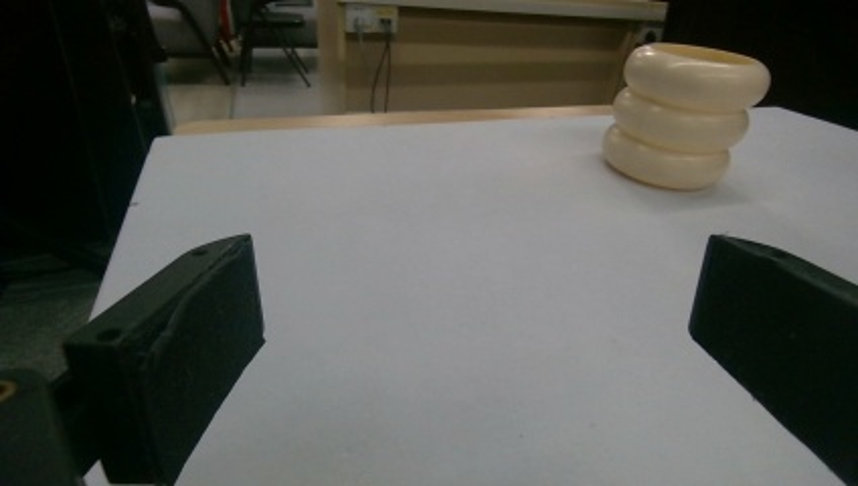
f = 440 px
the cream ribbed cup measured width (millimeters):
100
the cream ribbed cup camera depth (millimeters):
320
